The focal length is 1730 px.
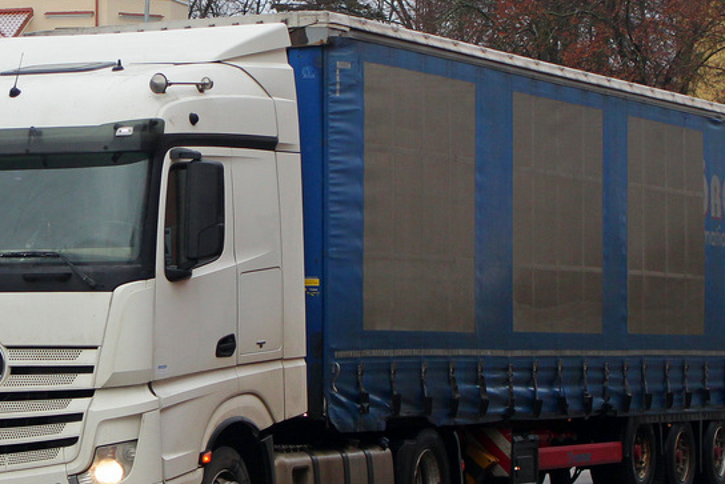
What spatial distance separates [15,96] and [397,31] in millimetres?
3152

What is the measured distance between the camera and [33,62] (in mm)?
11649

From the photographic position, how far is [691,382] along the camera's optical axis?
690 inches

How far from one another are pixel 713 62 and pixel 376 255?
42545 mm

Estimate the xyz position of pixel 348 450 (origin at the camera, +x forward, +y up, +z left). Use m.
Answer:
(12.16, -1.44, 0.10)

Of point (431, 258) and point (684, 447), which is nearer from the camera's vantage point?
point (431, 258)

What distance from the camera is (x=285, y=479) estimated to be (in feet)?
37.4

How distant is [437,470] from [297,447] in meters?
1.93

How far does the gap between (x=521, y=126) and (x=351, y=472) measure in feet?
12.3

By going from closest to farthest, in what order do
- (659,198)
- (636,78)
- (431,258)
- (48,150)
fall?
(48,150)
(431,258)
(659,198)
(636,78)

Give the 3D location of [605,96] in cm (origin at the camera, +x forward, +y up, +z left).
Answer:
(1601, 134, -222)

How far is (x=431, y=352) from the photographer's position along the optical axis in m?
13.0

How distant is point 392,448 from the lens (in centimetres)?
1289

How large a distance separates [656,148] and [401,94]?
5.05 m

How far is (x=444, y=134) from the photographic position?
13.3 metres

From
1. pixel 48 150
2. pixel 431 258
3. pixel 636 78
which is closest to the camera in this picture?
pixel 48 150

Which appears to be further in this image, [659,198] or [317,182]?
[659,198]

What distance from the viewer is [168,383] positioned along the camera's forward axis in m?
10.3

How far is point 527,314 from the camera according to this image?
1439 centimetres

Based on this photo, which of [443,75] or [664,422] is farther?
[664,422]

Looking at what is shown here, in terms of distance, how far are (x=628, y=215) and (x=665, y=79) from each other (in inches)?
1248

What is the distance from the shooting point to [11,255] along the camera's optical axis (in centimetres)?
1010

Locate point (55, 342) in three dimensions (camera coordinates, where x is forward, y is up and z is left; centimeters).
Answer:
(997, -58, 178)
